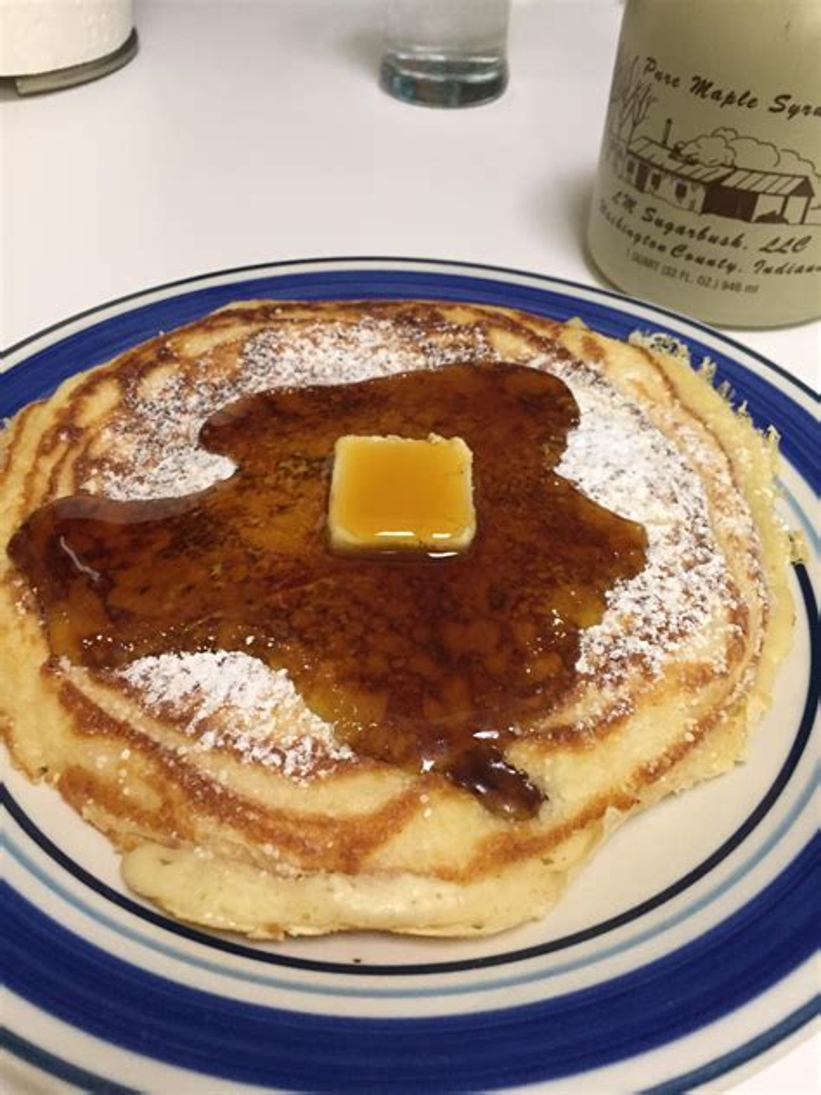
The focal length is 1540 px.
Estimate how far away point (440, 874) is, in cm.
34.0
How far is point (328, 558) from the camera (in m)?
0.379
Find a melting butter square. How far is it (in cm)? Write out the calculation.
Location: (402, 494)
Edge pixels: (331, 494), (471, 496)
Size in the image = √((471 − 331)² + (496 − 494)²) = 140 px
Real size ≈ 3.5 cm
Depth = focal length × real size / size in the image = 1540 × 3.5 / 140 = 38.5 cm
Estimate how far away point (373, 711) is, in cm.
35.3
